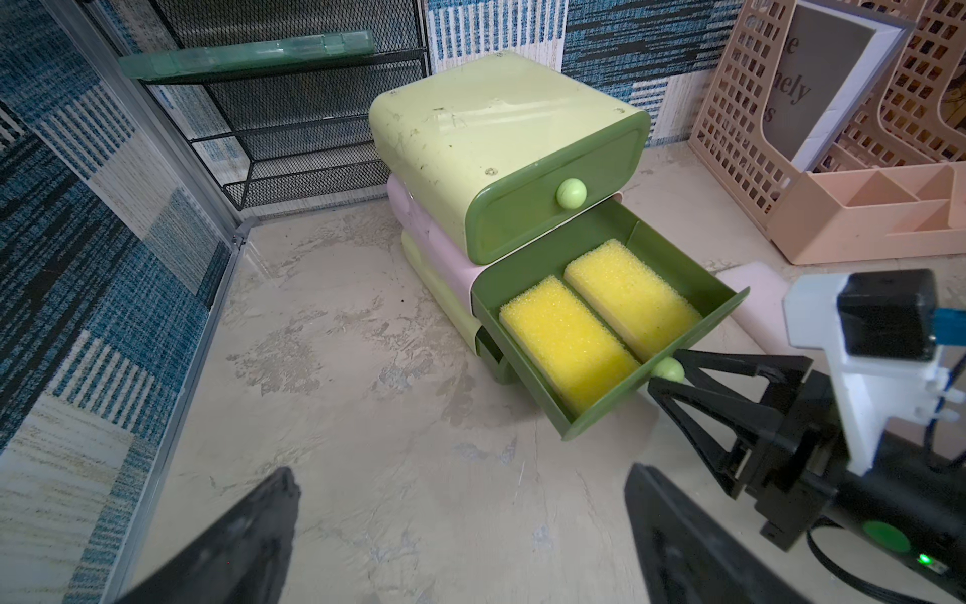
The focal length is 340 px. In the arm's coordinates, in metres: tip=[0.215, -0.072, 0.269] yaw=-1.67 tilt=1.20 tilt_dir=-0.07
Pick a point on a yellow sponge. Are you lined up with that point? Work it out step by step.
Yellow sponge: pixel (639, 305)
Going straight down, the gripper lands at: (489, 573)
Error right in the picture ≈ 0.156 m
Error up in the picture ≈ 0.184 m
Picture right, in the arm's axes = (cos(yaw), sin(yaw)) = (cos(-1.67), sin(-1.67)) = (-0.099, -0.995)
Picture up, in the arm's axes = (-sin(yaw), cos(yaw)) = (0.995, -0.099)
Move = error right * picture right + error up * picture up = 0.156 * (-0.099, -0.995) + 0.184 * (0.995, -0.099) = (0.168, -0.173) m
New position = tip + move = (0.215, -0.072) + (0.168, -0.173) = (0.383, -0.245) m
Distance to move = sqrt(0.168^2 + (-0.173)^2) = 0.241 m
Lined up (within 0.02 m)? 0.241 >= 0.02, so no
